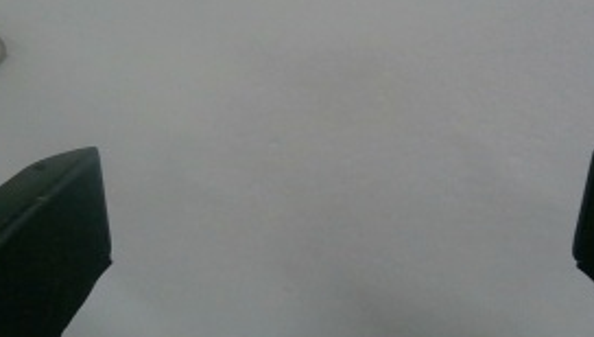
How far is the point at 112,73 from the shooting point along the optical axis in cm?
19.4

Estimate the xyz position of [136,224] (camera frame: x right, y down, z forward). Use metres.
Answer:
(-0.055, 0.019, 0.163)

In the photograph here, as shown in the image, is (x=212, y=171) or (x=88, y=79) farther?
(x=88, y=79)

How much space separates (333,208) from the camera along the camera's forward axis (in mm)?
163

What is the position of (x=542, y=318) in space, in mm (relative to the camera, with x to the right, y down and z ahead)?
(74, 45, 145)

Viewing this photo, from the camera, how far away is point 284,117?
18.1cm

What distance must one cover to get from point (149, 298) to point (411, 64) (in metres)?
0.131

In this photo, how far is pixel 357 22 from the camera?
203 millimetres

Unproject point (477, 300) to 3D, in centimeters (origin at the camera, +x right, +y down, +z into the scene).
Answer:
(5.5, 4.0, 14.8)

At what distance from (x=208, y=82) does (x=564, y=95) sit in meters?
0.139

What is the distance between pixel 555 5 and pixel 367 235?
0.137 meters

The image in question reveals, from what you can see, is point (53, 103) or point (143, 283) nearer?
point (143, 283)

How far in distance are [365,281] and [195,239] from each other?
0.057 meters

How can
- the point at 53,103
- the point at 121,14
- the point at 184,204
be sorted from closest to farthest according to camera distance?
the point at 184,204 → the point at 53,103 → the point at 121,14

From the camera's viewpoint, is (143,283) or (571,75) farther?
(571,75)

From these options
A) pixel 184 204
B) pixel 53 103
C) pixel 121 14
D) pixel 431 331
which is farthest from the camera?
pixel 121 14

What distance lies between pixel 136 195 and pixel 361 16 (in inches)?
4.70

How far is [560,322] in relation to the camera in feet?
0.474

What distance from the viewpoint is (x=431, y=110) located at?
180mm

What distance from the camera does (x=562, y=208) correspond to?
160 mm

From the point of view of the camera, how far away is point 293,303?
0.149 metres

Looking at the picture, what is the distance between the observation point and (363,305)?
0.148 m

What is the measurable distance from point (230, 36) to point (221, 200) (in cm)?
7.7
